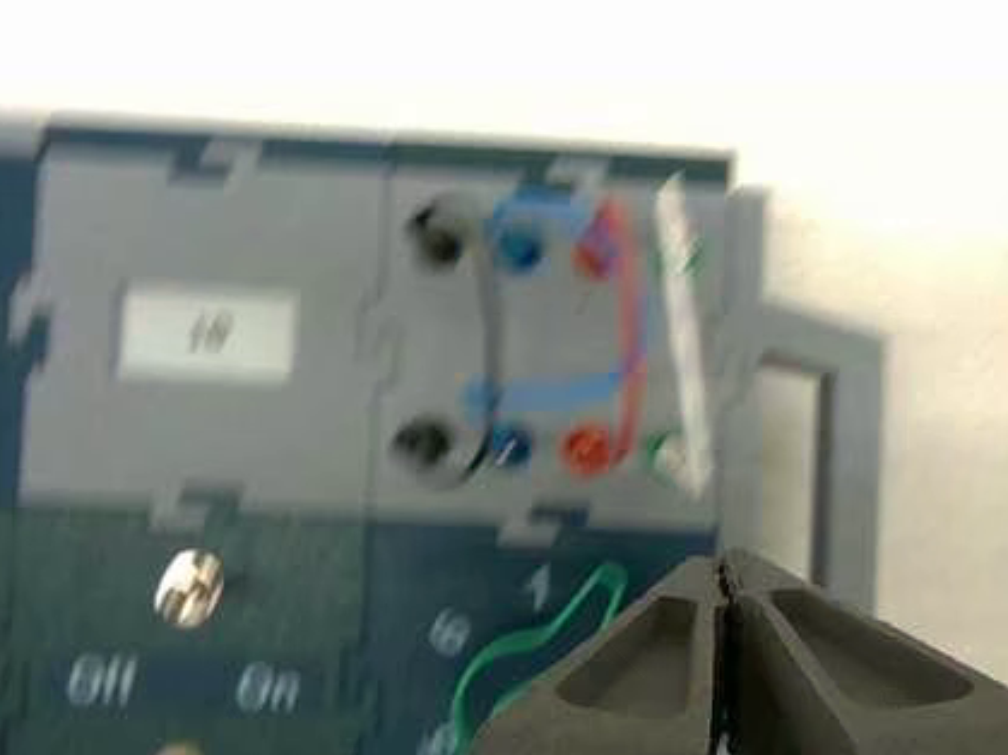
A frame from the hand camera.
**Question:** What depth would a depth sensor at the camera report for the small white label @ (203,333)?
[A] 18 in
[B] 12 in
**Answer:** [B] 12 in

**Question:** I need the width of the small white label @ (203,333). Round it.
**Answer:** 1 in

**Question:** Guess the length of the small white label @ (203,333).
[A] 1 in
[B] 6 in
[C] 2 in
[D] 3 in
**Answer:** [C] 2 in

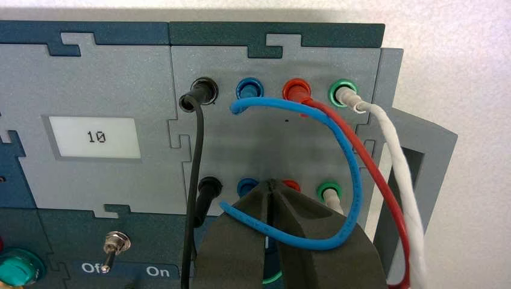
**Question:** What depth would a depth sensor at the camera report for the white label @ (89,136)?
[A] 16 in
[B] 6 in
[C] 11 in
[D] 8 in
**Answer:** [B] 6 in

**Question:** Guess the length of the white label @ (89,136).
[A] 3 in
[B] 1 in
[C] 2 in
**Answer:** [C] 2 in

